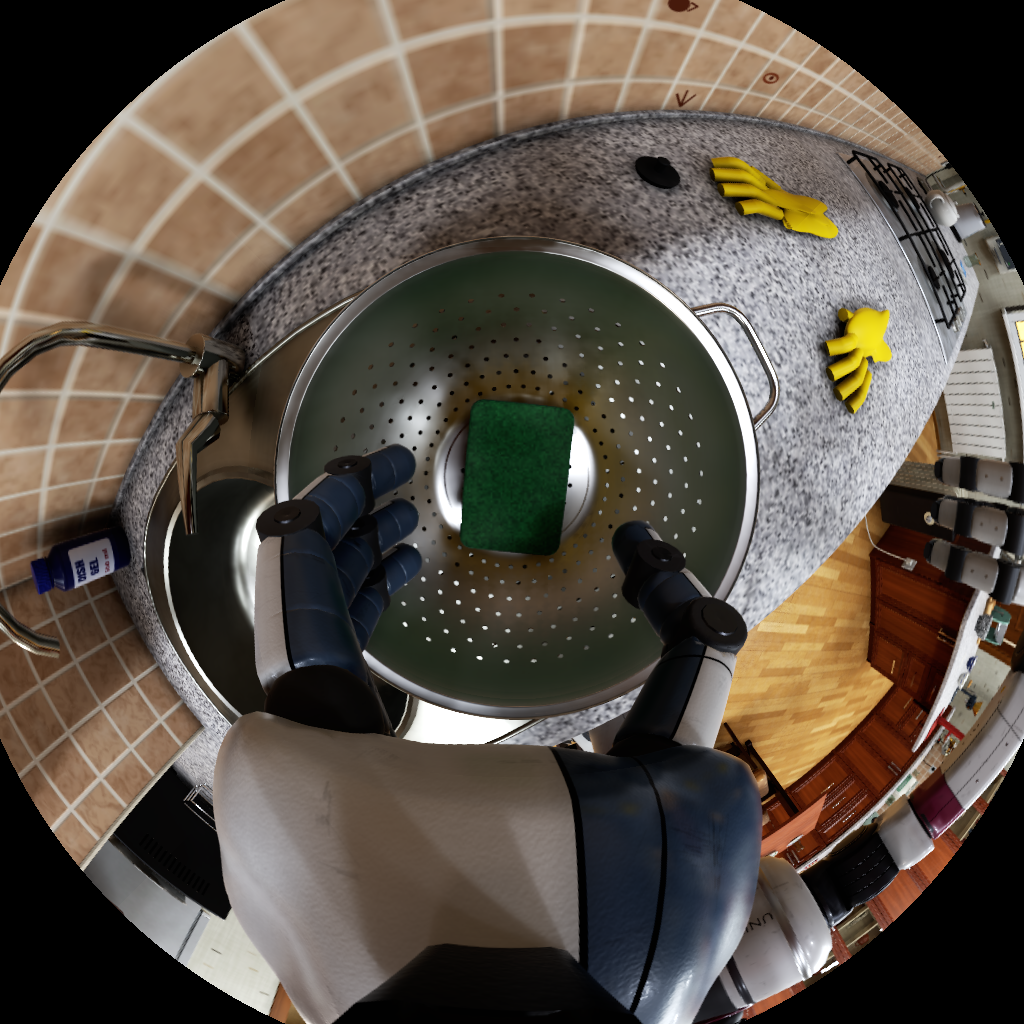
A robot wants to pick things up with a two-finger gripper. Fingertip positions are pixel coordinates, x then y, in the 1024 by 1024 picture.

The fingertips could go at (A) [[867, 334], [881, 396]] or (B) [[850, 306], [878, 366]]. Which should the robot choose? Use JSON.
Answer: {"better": "B", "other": "finger_hits_object"}

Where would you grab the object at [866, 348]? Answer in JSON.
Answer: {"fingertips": [[847, 303], [869, 367]]}

